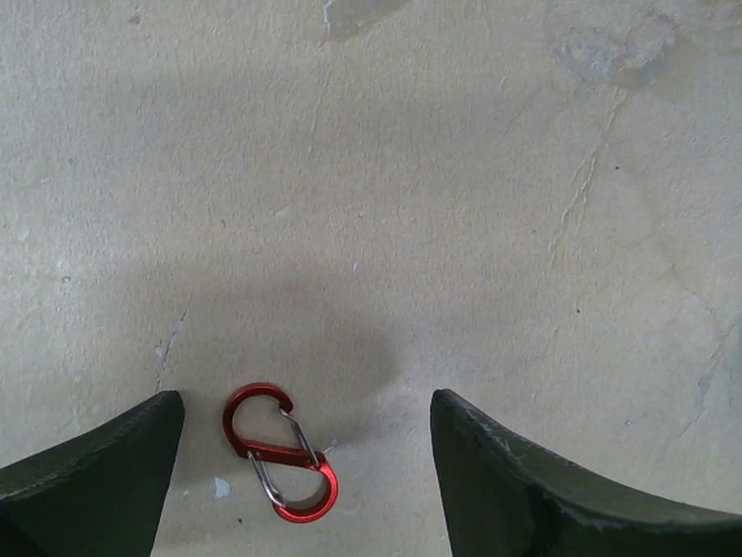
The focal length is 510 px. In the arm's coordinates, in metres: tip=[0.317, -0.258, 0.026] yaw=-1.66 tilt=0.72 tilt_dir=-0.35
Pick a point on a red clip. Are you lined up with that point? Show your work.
Red clip: pixel (307, 510)
Where the gripper would land if lowered vertically: (297, 389)
Error right in the image ≈ 0.004 m
Error up in the image ≈ -0.042 m
Image right, in the arm's axes = (cos(yaw), sin(yaw)) = (cos(-1.66), sin(-1.66)) = (-0.089, -0.996)
Image up, in the arm's axes = (-sin(yaw), cos(yaw)) = (0.996, -0.089)
Move = error right × image right + error up × image up = 0.004 × (-0.089, -0.996) + (-0.042) × (0.996, -0.089) = (-0.042, 0.000) m
Target = tip + move = (0.317, -0.258) + (-0.042, 0.000) = (0.275, -0.258) m
Length of the move = √((-0.042)² + 0.000²) = 0.042 m
Lined up (within 0.02 m)? 0.042 ≥ 0.02, so no
